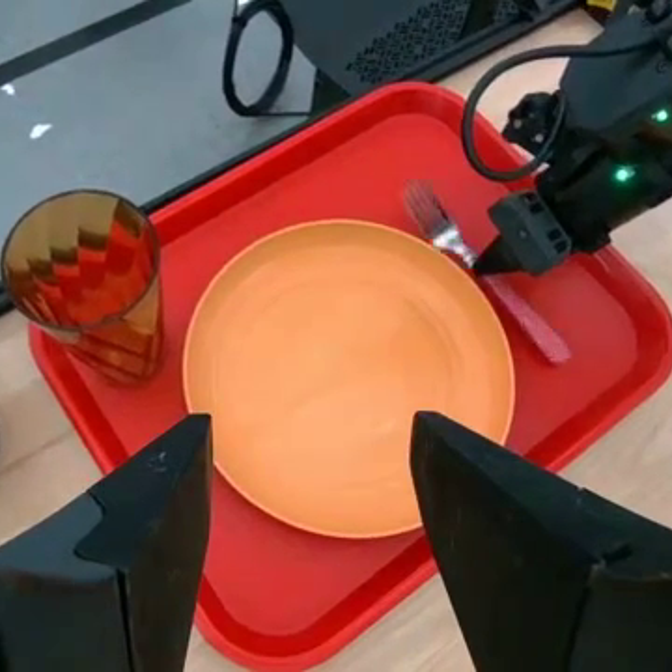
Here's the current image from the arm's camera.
### In the picture, would the amber cup be moved right or left to get to the tray at <297, 588>?
right

### How should the gripper move laterally to line up with the plate at <348, 336>: to the right or to the left?
right

### Hey, if I want the gripper to keep clear of the tray at <297, 588>, should it head down or up in the picture?
up

